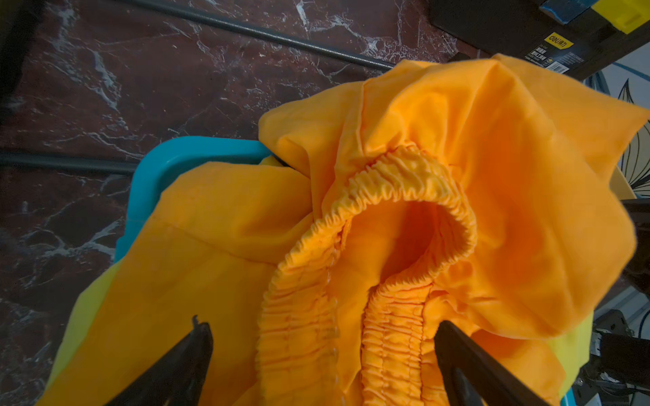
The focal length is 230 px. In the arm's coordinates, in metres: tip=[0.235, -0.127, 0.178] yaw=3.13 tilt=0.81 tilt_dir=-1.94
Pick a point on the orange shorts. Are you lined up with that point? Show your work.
Orange shorts: at (492, 176)
Where the gripper would land, going straight down: (271, 294)
Gap right in the image ≈ 0.083 m
Gap up in the image ≈ 0.066 m
Image right, in the arm's axes = (cos(yaw), sin(yaw)) = (cos(3.13), sin(3.13)) = (-1.000, 0.012)
Image up, in the arm's axes = (-sin(yaw), cos(yaw)) = (-0.012, -1.000)
Move = gap right × image right + gap up × image up = 0.083 × (-1.000, 0.012) + 0.066 × (-0.012, -1.000) = (-0.084, -0.065) m
New position = tip + move = (0.235, -0.127) + (-0.084, -0.065) = (0.151, -0.192) m
Length of the move = √((-0.084)² + (-0.065)²) = 0.106 m
Lined up (within 0.02 m)? 0.106 ≥ 0.02, so no
